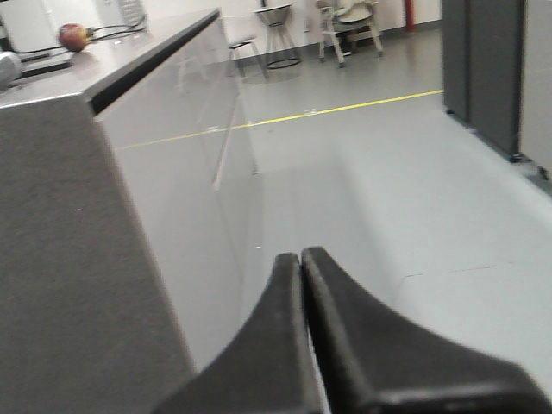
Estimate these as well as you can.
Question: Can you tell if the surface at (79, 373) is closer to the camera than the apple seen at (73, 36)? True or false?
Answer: True

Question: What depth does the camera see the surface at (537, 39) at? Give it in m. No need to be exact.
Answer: 1.61

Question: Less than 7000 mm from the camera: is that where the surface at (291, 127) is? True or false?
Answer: True

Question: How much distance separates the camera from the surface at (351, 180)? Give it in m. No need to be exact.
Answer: 2.17

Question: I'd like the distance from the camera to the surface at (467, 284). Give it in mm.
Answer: 1372

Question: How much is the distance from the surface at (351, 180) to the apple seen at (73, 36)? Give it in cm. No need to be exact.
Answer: 146

